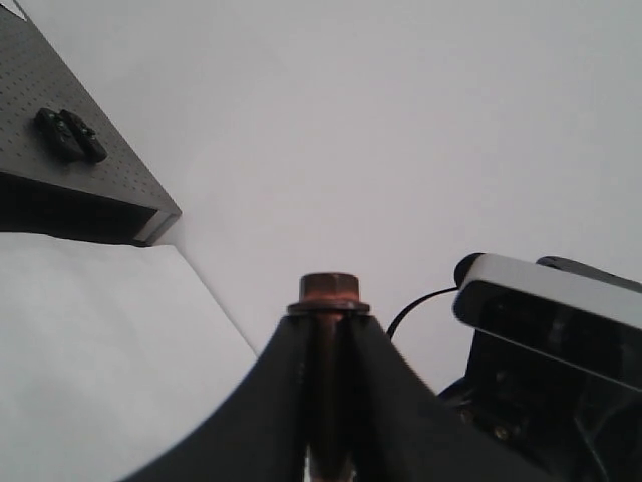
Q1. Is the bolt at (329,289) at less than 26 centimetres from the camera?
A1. yes

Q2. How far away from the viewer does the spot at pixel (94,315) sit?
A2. 56.8 centimetres

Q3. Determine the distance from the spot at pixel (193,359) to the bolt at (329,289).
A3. 59.3 centimetres

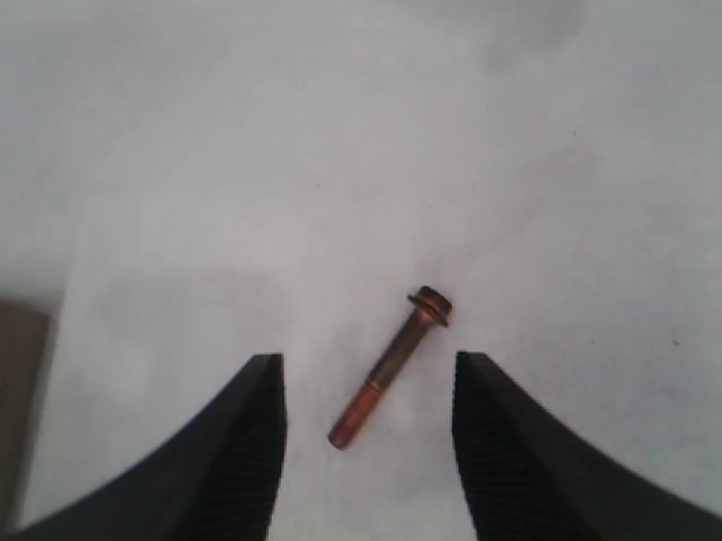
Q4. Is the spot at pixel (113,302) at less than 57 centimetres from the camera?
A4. yes

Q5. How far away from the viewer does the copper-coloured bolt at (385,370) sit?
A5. 20.5 centimetres

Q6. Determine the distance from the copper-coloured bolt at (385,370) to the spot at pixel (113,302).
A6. 13.0 centimetres

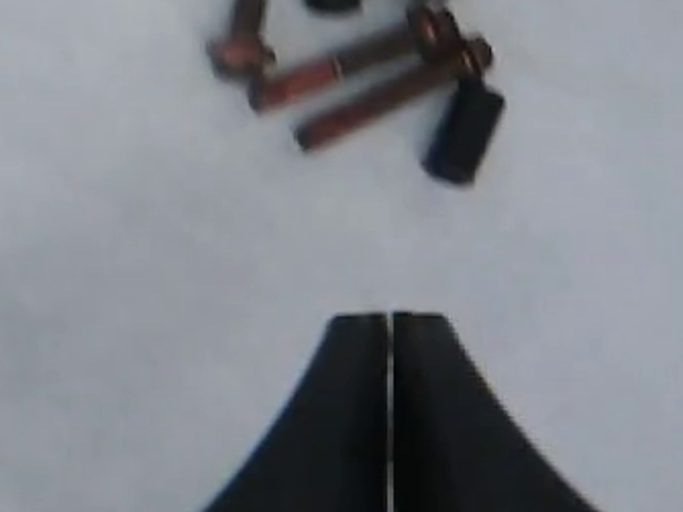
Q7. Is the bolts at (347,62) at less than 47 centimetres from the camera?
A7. yes

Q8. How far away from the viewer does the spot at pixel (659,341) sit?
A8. 37.9 centimetres

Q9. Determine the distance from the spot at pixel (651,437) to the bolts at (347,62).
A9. 18.6 centimetres

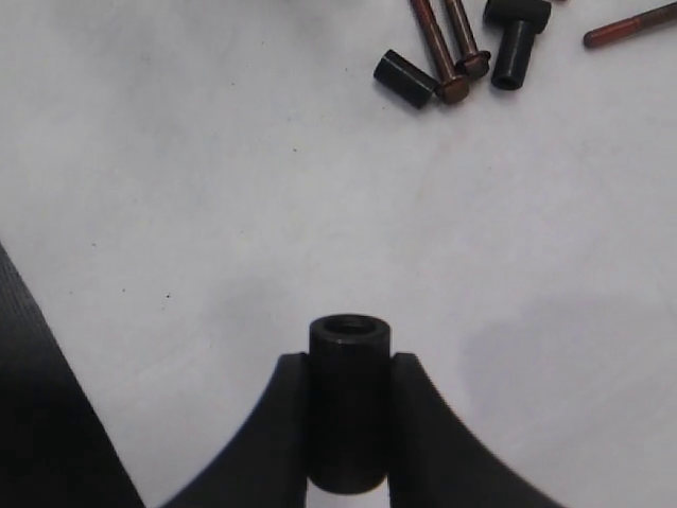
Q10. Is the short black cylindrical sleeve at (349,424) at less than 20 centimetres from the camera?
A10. yes

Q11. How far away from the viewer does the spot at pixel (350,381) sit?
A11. 10.6 centimetres

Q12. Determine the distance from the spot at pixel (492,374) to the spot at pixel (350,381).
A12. 20.7 centimetres

